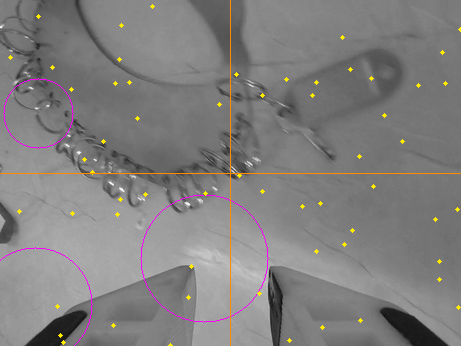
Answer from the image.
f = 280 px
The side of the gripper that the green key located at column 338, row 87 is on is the right.
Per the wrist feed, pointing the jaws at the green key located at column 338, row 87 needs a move up.
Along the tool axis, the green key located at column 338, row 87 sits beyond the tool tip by 5 cm.
